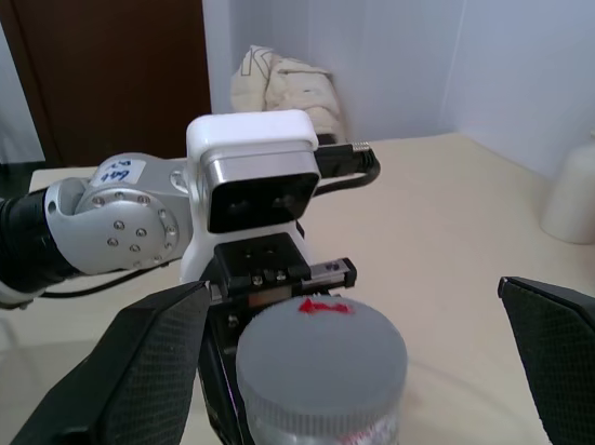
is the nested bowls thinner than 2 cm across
not in view
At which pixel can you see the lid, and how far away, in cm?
(319,355), 11.6 cm
